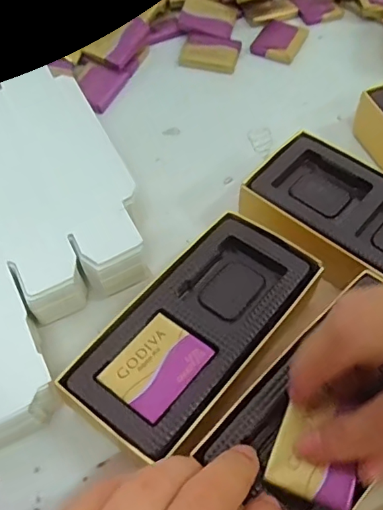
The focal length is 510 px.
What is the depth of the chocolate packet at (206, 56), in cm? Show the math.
Edge pixels: (181, 48), (238, 58)
Actual size ≈ 4.1 cm
Apparent size = sqrt((238 - 181)^2 + (58 - 48)^2) = 58 px
Depth = focal length * actual size / apparent size = 510 * 4.1 / 58 = 36.1 cm
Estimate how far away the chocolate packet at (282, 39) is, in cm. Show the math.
Edge pixels: (258, 34), (301, 47)
Actual size ≈ 3.3 cm
Apparent size = sqrt((301 - 258)^2 + (47 - 34)^2) = 45 px
Depth = focal length * actual size / apparent size = 510 * 3.3 / 45 = 37.4 cm
